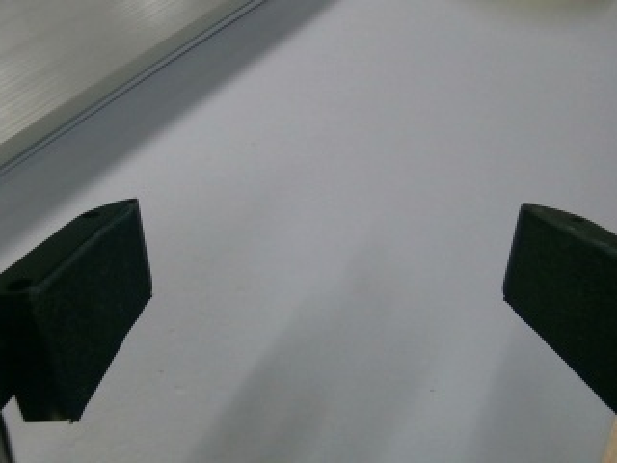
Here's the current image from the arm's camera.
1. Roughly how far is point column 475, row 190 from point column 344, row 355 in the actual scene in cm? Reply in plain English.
A straight line from point column 475, row 190 to point column 344, row 355 would be 10.2 cm long.
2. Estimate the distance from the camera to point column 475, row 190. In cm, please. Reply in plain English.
The camera depth at point column 475, row 190 is 19.7 cm.
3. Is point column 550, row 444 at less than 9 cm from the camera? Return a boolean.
False
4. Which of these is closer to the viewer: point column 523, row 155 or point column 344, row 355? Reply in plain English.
Out of point column 523, row 155 and point column 344, row 355, closest to the camera is point column 344, row 355.
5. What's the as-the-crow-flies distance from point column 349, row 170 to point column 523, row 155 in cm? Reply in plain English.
Point column 523, row 155 lies at a distance from point column 349, row 170 of about 8.8 cm.
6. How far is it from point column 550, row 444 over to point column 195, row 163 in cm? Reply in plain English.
In the real scene, point column 550, row 444 and point column 195, row 163 are separated by 18.3 cm, point to point.
